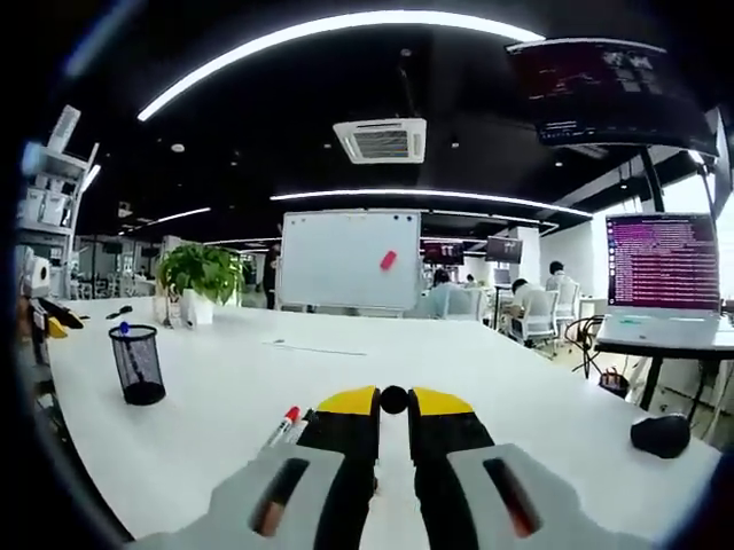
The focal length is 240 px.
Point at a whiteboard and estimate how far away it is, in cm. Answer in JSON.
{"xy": [333, 249], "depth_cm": 147.5}
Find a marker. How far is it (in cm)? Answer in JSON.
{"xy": [294, 411], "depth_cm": 25.5}
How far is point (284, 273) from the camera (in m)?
1.503
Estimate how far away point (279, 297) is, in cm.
150.8
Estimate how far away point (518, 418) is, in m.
0.249
